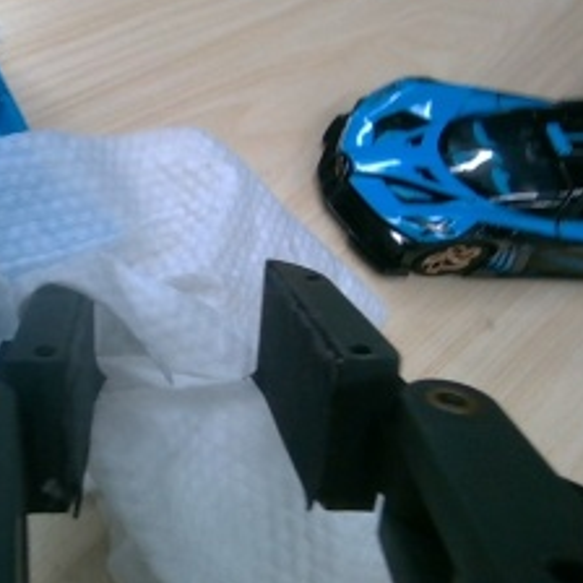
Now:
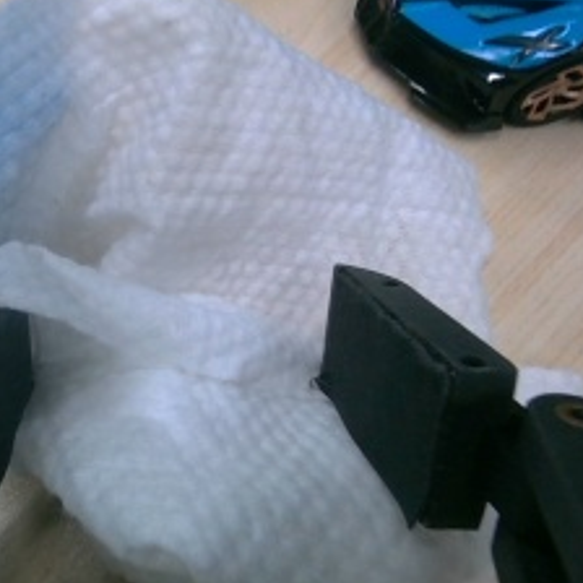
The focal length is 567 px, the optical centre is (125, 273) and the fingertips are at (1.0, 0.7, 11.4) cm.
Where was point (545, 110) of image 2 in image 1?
[438, 268]
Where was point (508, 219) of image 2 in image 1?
[404, 344]
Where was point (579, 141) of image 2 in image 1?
[458, 292]
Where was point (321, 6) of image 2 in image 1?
[294, 157]
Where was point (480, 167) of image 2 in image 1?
[391, 302]
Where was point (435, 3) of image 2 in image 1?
[374, 180]
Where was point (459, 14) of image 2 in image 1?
[388, 191]
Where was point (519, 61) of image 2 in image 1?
[422, 236]
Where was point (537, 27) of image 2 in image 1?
[436, 214]
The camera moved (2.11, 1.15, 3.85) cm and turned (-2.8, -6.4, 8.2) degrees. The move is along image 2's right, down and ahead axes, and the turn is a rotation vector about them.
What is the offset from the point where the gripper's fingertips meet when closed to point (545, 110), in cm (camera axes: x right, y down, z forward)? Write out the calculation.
In image 1: (438, 268)
Lens distortion: small
Corrected for the turn = (438, 268) rotated by (2.8, 6.4, -8.2) degrees = (521, 186)
Shift in y = 186 − 110 = 76 px
Pixels from centre = 186 − 273 = -87 px
Depth = (focal length × move down − pixels from centre × move ahead) ÷ shift = (567 × 1.15 − (-87) × 3.85) ÷ 76 = (652.05 − (-334.95)) ÷ 76 = 987 ÷ 76 = 13.0 cm
Right of the camera = (x − centre x) × depth ÷ focal length = (545 − 125) × 13.0 ÷ 567 = 9.6 cm
Down from the camera = (y − centre y) × depth ÷ focal length = (110 − 273) × 13.0 ÷ 567 = -3.7 cm
From the fingertips = (right, down, depth) − fingertips = (9.6, -3.7, 13.0) − (1.0, 0.7, 11.4) = (8.6, -4.4, 1.6) cm
Between the fingers? no
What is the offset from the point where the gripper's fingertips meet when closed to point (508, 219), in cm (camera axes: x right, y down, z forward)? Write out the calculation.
In image 1: (404, 344)
Lens distortion: small
Corrected for the turn = (404, 344) rotated by (2.8, 6.4, -8.2) degrees = (492, 272)
Shift in y = 272 − 219 = 53 px
Pixels from centre = 272 − 273 = -1 px
Depth = (focal length × move down − pixels from centre × move ahead) ÷ shift = (567 × 1.15 − (-1) × 3.85) ÷ 53 = (652.05 − (-3.85)) ÷ 53 = 655.9 ÷ 53 = 12.4 cm
Right of the camera = (x − centre x) × depth ÷ focal length = (508 − 125) × 12.4 ÷ 567 = 8.4 cm
Down from the camera = (y − centre y) × depth ÷ focal length = (219 − 273) × 12.4 ÷ 567 = -1.2 cm
From the fingertips = (right, down, depth) − fingertips = (8.4, -1.2, 12.4) − (1.0, 0.7, 11.4) = (7.4, -1.9, 1.0) cm
Between the fingers? no
